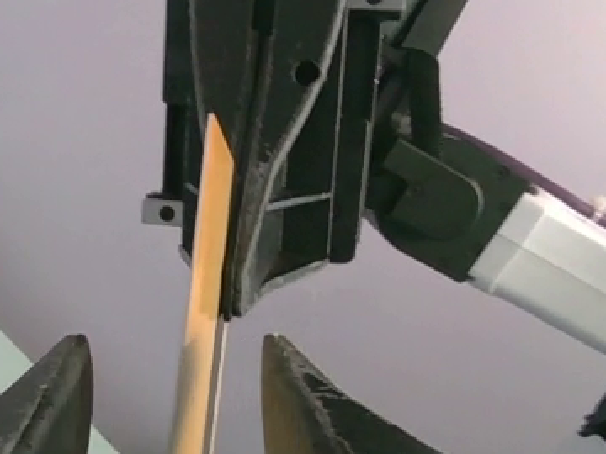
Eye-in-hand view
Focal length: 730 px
Tell me which of the spot at pixel [475, 66] and the spot at pixel [187, 384] is more distant from the lens.
=> The spot at pixel [475, 66]
Of the spot at pixel [443, 224] and the spot at pixel [374, 311], which sits deeper in the scene?
=> The spot at pixel [374, 311]
What distance is there between the spot at pixel [374, 311] and the spot at pixel [64, 76]?
=> About 39.7 cm
Which sits closer to the camera, the spot at pixel [524, 174] or the spot at pixel [64, 76], in this frame?
=> The spot at pixel [524, 174]
What's the camera depth reading for the spot at pixel [448, 333]?
=> About 76.3 cm
distance from the spot at pixel [475, 66] to the spot at pixel [443, 224]?
=> About 42.5 cm
